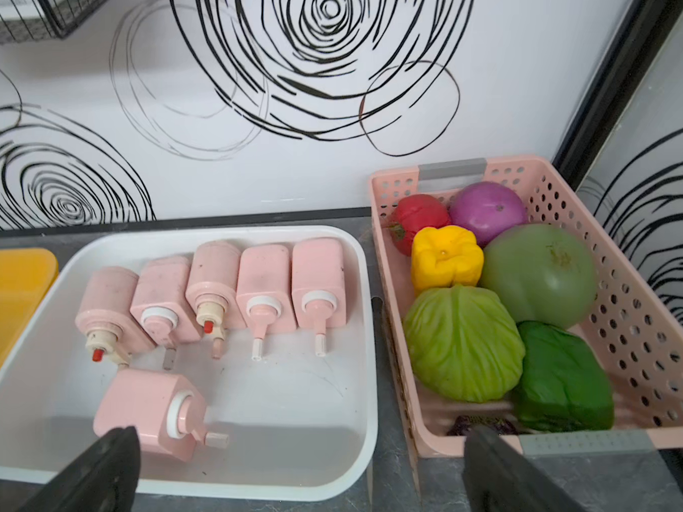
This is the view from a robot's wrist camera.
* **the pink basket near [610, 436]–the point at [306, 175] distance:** 16.0 in
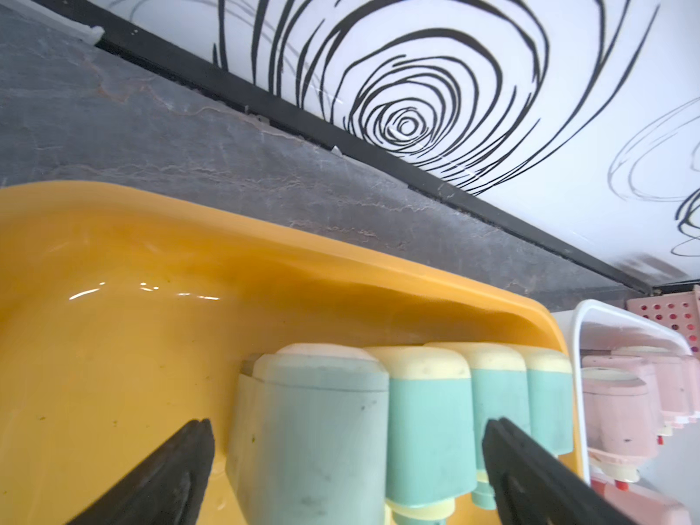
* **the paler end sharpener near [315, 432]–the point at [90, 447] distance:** 4.4 in
